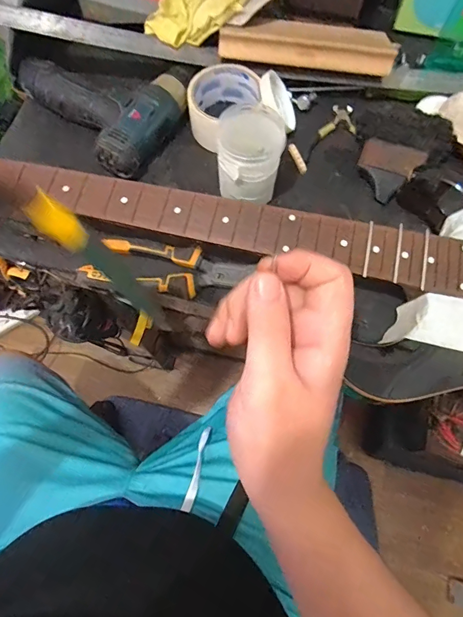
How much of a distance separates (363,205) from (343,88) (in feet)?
0.553

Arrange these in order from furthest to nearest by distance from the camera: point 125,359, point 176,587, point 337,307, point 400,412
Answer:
point 125,359
point 400,412
point 176,587
point 337,307

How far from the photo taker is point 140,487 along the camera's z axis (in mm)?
524

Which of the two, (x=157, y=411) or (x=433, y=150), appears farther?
(x=157, y=411)

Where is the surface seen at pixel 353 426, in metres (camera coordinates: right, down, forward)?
(0.312, 0.302, 1.022)

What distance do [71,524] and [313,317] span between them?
393 mm

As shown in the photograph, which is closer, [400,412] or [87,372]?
[400,412]

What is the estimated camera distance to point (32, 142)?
0.500 metres

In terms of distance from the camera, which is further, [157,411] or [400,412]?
[157,411]

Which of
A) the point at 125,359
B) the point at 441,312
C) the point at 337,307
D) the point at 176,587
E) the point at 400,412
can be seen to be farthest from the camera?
the point at 125,359

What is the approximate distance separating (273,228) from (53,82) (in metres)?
0.329

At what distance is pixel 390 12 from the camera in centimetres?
56.9

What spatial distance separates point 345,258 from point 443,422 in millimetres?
673

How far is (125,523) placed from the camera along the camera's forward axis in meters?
0.470

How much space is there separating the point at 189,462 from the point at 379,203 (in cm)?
41.5

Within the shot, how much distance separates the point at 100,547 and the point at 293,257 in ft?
1.364

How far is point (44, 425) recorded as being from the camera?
0.584 metres

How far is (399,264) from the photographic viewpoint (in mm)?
368

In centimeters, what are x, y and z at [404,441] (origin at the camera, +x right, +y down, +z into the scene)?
(40.0, 30.7, 92.5)

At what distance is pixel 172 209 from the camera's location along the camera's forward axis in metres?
0.387

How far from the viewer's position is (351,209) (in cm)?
46.3

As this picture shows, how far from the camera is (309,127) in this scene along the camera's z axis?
0.501 meters

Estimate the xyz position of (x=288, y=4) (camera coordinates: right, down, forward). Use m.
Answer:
(0.075, -0.399, 0.525)
